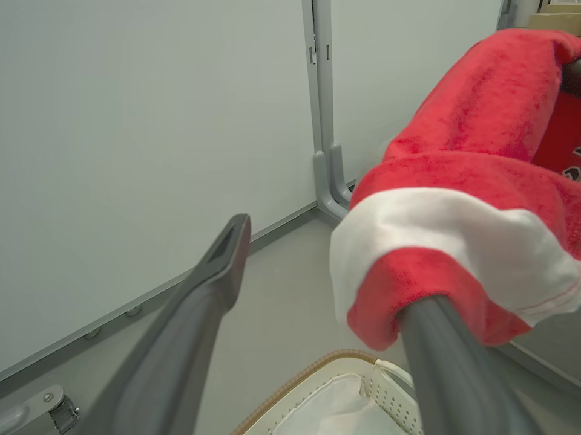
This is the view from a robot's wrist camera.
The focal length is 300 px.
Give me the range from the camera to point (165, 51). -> 55.9 cm
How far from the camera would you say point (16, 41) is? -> 43.6 cm
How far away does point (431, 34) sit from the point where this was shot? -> 94.5 cm
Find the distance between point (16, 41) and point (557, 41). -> 65.1 cm
